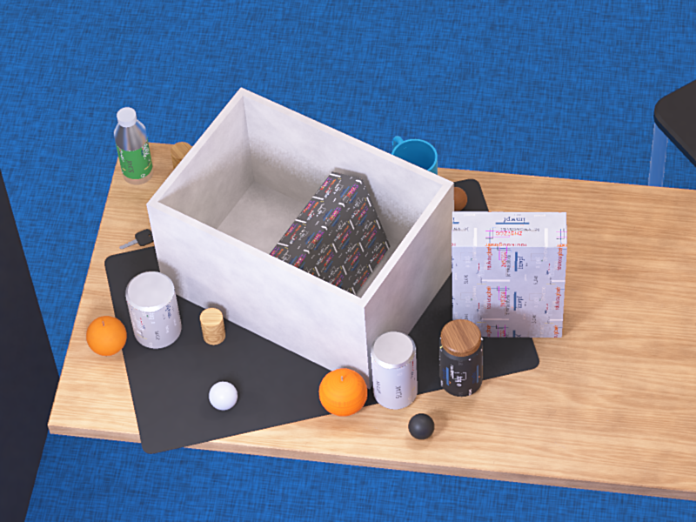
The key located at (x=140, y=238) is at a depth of 3.53 metres.
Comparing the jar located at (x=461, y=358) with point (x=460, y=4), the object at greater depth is point (x=460, y=4).
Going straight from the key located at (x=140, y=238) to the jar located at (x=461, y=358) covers 0.60 metres.
